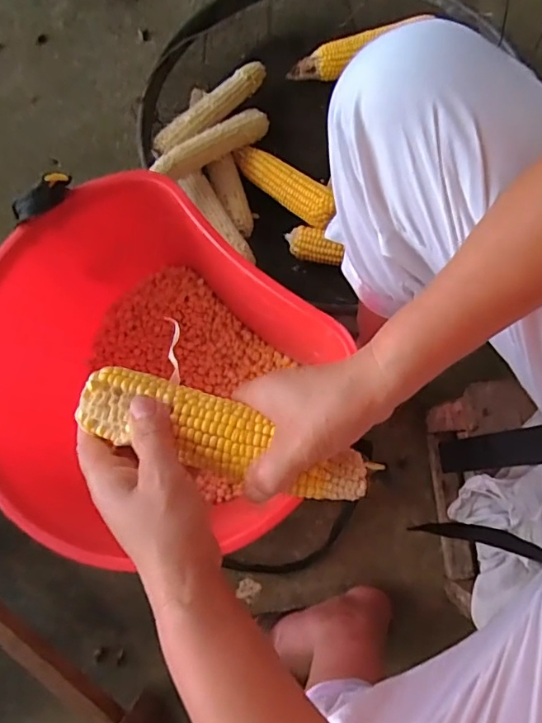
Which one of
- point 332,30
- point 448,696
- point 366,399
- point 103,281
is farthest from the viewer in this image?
point 332,30

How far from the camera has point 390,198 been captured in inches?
14.37

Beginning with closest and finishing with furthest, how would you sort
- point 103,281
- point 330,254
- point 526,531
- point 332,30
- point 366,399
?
point 366,399 < point 526,531 < point 103,281 < point 330,254 < point 332,30

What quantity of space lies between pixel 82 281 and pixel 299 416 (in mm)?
365

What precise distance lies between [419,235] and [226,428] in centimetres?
19.8

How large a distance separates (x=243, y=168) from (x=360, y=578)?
1.771ft

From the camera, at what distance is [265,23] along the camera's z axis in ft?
2.435

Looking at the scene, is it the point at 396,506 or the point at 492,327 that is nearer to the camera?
the point at 492,327

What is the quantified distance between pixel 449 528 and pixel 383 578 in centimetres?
17.0

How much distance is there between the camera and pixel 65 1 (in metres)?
0.749

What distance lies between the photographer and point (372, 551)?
25.60 inches

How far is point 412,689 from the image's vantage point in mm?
358

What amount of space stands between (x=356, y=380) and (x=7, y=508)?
305 mm

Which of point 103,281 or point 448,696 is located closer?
point 448,696

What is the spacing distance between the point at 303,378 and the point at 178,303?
354 mm

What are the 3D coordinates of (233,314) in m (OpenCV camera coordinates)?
(-0.044, -0.057, 0.640)

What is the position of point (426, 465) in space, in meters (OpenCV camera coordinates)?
(0.195, 0.129, 0.659)

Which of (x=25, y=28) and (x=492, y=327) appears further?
(x=25, y=28)

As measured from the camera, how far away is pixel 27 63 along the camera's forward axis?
756mm

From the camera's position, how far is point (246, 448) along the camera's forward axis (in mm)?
322

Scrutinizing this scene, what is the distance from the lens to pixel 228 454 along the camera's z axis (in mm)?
324

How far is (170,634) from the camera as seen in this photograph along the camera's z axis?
0.277 metres

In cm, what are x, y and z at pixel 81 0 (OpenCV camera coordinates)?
(-26.9, -51.4, 74.3)
